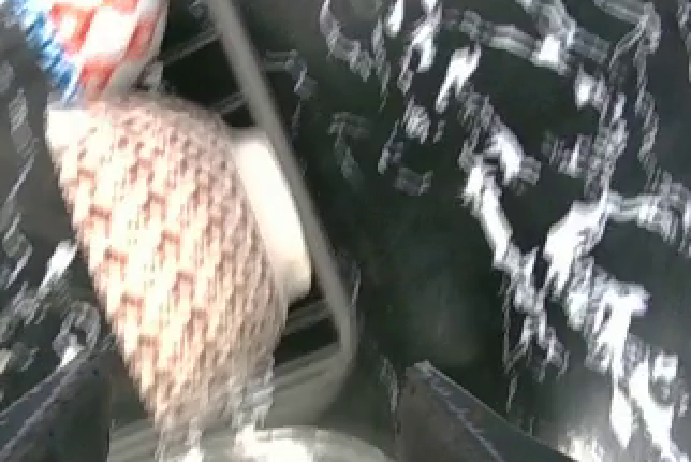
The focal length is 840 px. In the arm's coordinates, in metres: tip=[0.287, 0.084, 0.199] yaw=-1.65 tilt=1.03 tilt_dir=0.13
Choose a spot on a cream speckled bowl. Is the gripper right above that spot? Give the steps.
Cream speckled bowl: at (172, 254)
Spot straight below the gripper: (412, 378)
Offset right in the picture: about -0.047 m
Offset up in the picture: about 0.034 m
Picture right, in the arm's axes = (cos(yaw), sin(yaw)) = (cos(-1.65), sin(-1.65)) = (-0.079, -0.997)
Picture up, in the arm's axes = (-sin(yaw), cos(yaw)) = (0.997, -0.079)
Move = offset right * picture right + offset up * picture up = -0.047 * (-0.079, -0.997) + 0.034 * (0.997, -0.079) = (0.038, 0.044) m
Target = tip + move = (0.287, 0.084) + (0.038, 0.044) = (0.325, 0.128) m
Distance to move = sqrt(0.038^2 + 0.044^2) = 0.058 m
Lined up (within 0.02 m)? 0.058 >= 0.02, so no
